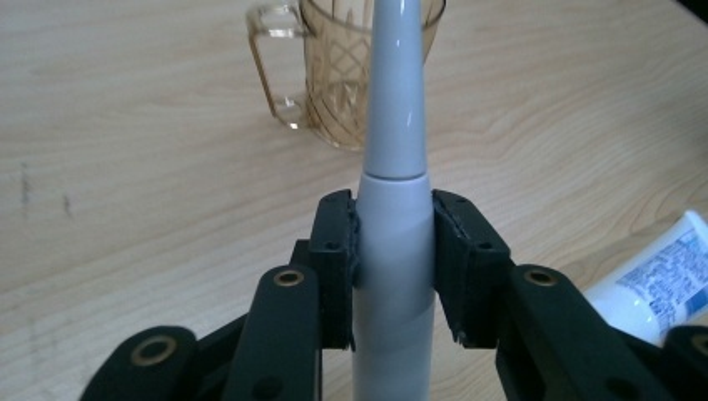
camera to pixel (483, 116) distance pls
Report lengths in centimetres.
Estimated at 29.4 cm.
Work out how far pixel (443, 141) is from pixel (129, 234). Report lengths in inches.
It comes to 8.7 in.
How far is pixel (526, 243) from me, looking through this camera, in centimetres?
Somewhere near 24.4 cm.
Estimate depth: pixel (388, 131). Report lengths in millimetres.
It's roughly 87 mm from the lens.
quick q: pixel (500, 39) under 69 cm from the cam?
yes
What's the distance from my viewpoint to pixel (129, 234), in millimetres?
Depth: 212 mm.
